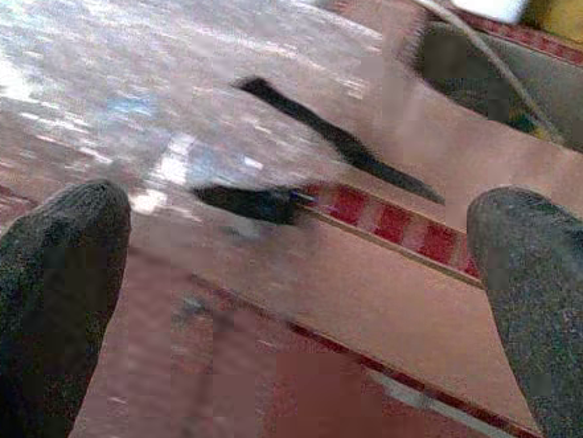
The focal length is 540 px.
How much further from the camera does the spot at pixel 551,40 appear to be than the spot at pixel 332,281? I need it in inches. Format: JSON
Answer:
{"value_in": 15.5}
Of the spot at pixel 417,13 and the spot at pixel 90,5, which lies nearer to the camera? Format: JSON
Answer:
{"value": "spot at pixel 90,5"}
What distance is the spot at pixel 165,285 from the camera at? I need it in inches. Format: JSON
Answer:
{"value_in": 9.6}
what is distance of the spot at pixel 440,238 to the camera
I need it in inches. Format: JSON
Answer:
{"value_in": 8.8}
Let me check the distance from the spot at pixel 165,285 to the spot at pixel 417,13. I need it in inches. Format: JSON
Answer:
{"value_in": 16.8}
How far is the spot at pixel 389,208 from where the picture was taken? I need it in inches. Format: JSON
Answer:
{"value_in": 8.9}
